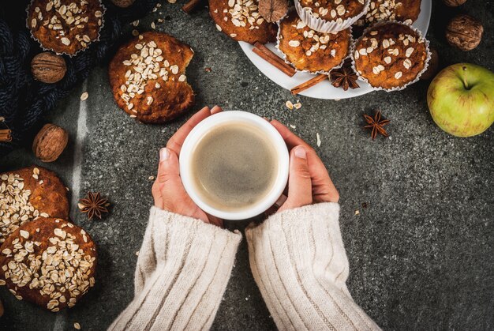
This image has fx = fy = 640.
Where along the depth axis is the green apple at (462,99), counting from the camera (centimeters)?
59.8
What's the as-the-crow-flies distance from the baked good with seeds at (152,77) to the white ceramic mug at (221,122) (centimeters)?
9.8
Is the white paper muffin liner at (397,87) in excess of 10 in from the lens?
yes
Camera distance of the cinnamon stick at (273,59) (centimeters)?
61.4
